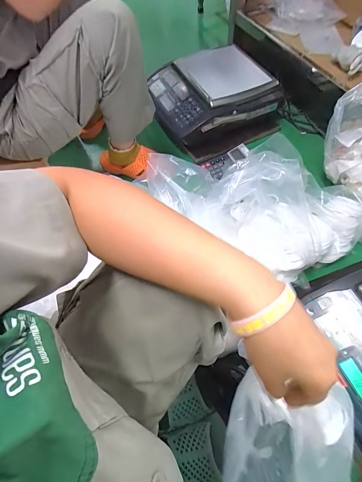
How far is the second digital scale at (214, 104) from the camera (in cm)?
94.0
